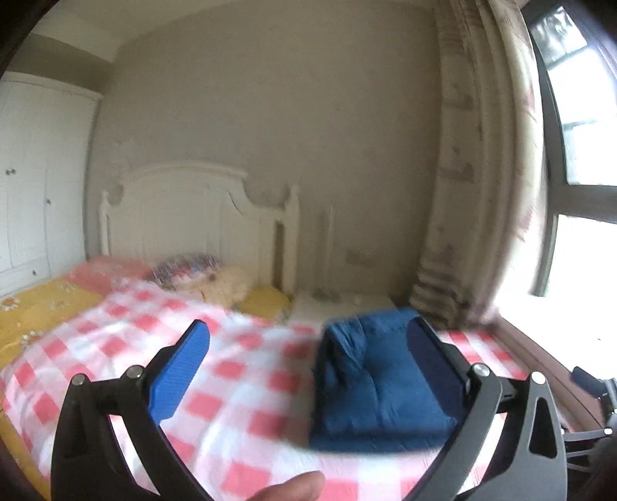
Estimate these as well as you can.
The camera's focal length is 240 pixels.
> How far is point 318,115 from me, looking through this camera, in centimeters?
109.5 cm.
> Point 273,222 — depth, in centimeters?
120.3 cm.
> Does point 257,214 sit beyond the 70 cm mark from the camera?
Yes.
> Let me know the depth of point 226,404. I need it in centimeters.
32.5 cm.
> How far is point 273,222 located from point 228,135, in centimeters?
55.7 cm.
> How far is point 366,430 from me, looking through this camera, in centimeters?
24.8 cm.
